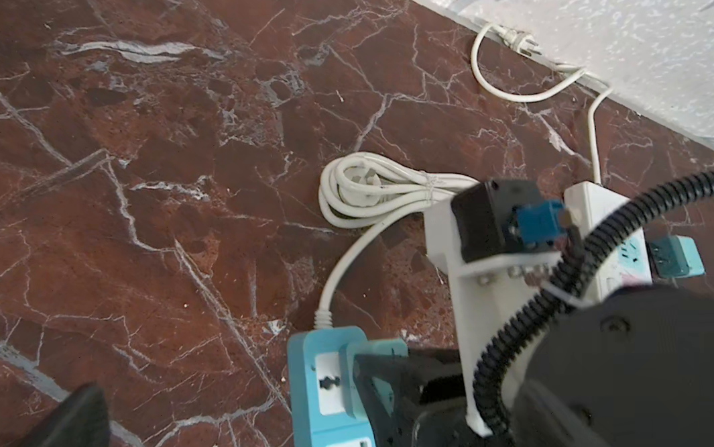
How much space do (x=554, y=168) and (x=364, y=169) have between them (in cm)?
26.7

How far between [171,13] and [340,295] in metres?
0.26

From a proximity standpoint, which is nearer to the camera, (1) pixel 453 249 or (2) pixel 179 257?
(1) pixel 453 249

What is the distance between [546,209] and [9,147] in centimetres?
32.4

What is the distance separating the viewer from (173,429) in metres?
0.29

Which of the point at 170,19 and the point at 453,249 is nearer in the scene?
the point at 453,249

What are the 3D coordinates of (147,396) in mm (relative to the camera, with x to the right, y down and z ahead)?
(-132, 99, 288)

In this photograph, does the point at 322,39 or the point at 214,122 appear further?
the point at 322,39

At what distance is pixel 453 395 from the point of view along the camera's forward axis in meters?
0.21

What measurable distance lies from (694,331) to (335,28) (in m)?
0.40

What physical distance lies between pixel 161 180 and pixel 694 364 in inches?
12.15

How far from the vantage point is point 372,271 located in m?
0.39

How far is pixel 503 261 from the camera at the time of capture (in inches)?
7.54

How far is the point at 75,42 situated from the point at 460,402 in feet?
1.12

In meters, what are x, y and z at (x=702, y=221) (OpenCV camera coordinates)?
(0.443, -0.010, 0.642)

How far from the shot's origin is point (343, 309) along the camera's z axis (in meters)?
0.36

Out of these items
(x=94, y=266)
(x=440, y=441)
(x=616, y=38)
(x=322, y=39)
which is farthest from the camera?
(x=616, y=38)

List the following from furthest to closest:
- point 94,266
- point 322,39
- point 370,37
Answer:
1. point 370,37
2. point 322,39
3. point 94,266

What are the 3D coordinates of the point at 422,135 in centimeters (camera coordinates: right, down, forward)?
(6.3, -8.4, 45.2)

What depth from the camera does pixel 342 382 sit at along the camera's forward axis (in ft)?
1.04

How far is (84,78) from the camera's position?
309mm

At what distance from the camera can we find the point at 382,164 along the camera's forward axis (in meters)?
0.39

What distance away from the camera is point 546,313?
0.16m
